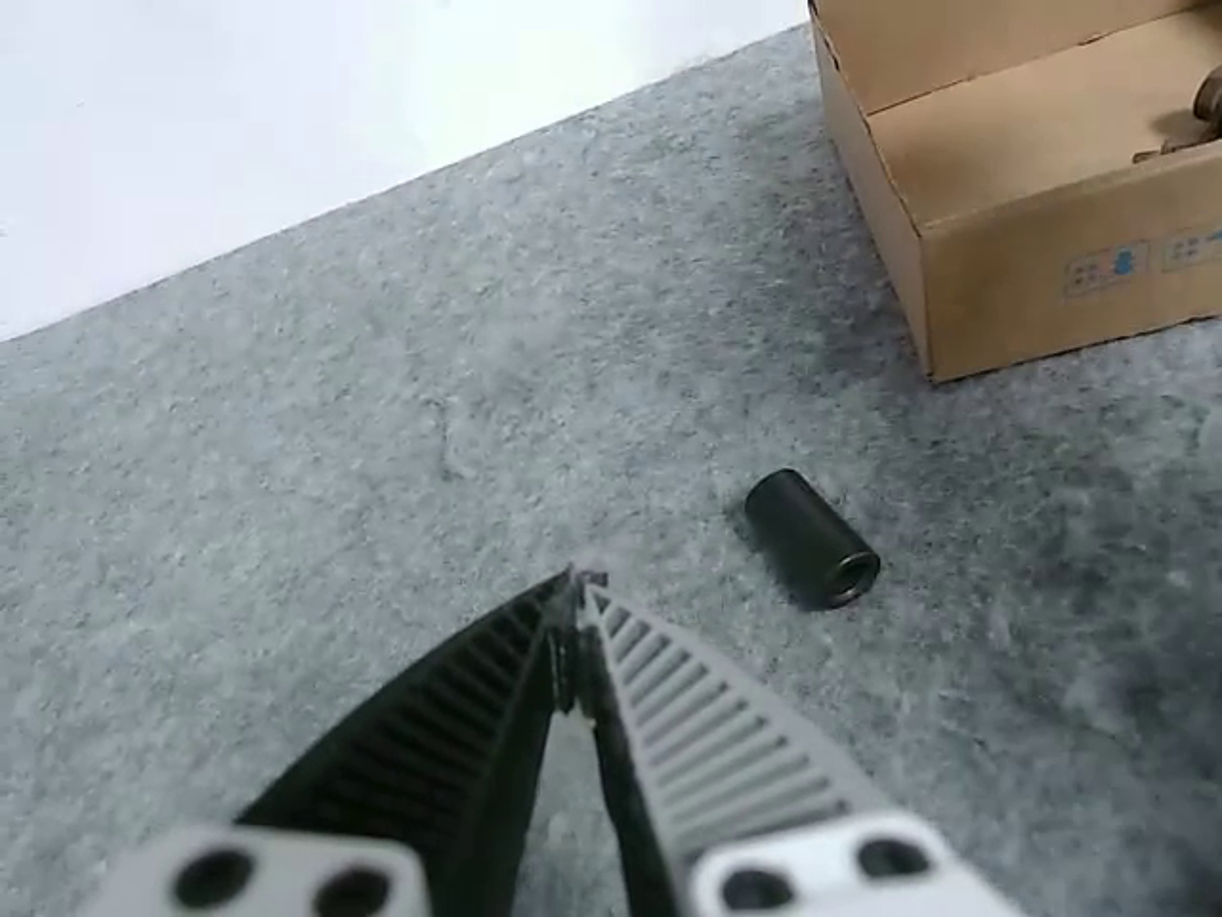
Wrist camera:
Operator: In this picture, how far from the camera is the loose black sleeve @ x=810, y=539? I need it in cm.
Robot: 20.4 centimetres
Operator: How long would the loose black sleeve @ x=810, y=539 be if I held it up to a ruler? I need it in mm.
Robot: 37 millimetres
